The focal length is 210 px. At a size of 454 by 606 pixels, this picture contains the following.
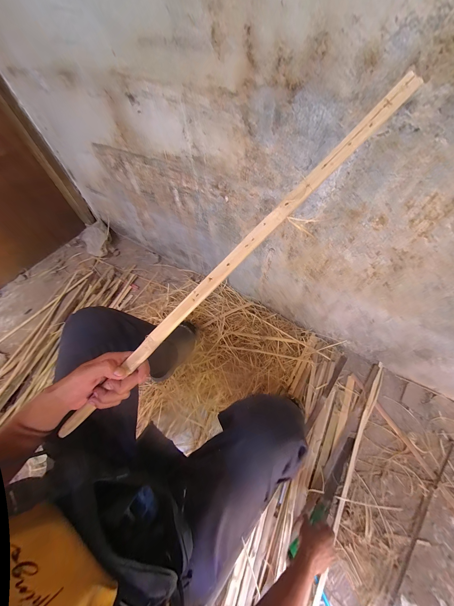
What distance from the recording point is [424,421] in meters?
0.789

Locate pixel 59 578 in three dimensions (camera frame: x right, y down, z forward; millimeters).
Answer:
(-184, 303, 235)

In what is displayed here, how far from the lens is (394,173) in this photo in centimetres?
43.2

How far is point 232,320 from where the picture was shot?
3.203 ft

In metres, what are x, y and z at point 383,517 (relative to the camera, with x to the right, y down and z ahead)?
(0.488, 0.668, 0.666)

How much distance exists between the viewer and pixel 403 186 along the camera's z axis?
43.8cm

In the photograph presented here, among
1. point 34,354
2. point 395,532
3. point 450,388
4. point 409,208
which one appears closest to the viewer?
point 409,208

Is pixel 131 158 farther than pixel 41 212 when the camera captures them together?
No

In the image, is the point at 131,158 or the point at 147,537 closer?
the point at 147,537

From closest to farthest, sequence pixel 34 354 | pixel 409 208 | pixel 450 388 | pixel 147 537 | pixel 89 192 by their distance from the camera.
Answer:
pixel 147 537, pixel 409 208, pixel 450 388, pixel 34 354, pixel 89 192

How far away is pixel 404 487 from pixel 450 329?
0.534m

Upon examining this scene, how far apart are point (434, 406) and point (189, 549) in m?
0.981

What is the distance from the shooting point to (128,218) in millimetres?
1182

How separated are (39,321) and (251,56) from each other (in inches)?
53.07

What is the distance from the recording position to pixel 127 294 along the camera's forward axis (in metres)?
1.158

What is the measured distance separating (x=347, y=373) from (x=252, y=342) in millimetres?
409

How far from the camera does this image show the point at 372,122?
0.286 metres

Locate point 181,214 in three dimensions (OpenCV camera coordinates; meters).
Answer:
(-0.193, -0.381, 0.917)

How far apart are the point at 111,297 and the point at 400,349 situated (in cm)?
131.8

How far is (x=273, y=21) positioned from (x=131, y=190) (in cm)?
80.3

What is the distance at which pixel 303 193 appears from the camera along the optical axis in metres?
0.299

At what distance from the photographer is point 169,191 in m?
0.846
